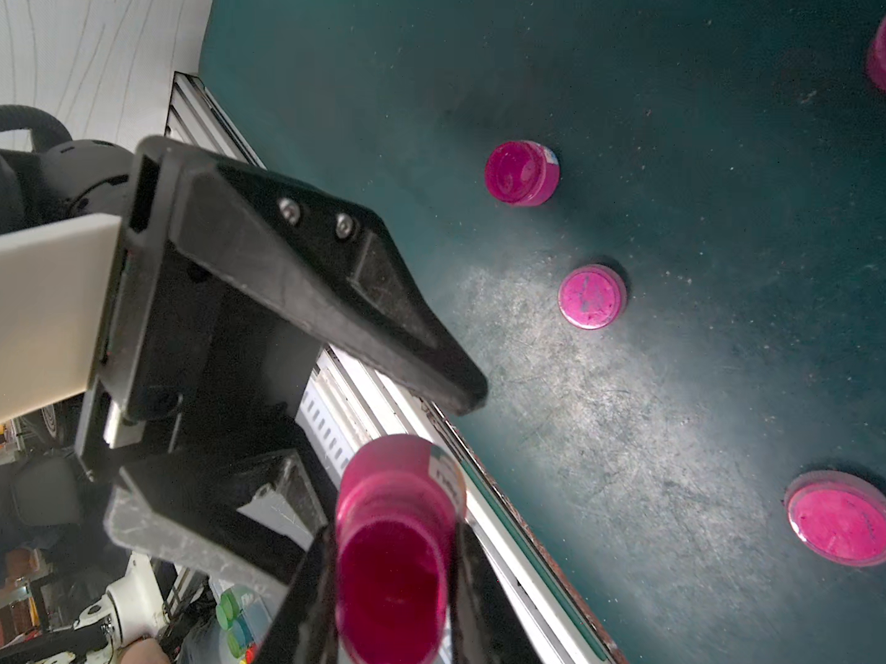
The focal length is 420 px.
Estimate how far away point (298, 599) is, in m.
0.075
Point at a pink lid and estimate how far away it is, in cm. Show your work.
Location: (843, 520)
Opposite edges: (827, 559), (859, 479)
Span in the image = sqrt((859 - 827)^2 + (559 - 479)^2) = 86 px
True span ≈ 3.6 cm
Depth = focal length * true span / span in the image = 420 * 3.6 / 86 = 17.6 cm
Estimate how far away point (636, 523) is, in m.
0.236
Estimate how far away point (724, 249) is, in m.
0.196
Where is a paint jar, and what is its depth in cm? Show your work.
Location: (401, 495)
Opposite edges: (337, 549), (448, 569)
Span in the image = sqrt((448 - 337)^2 + (569 - 549)^2) = 113 px
True span ≈ 2.2 cm
Depth = focal length * true span / span in the image = 420 * 2.2 / 113 = 8.2 cm
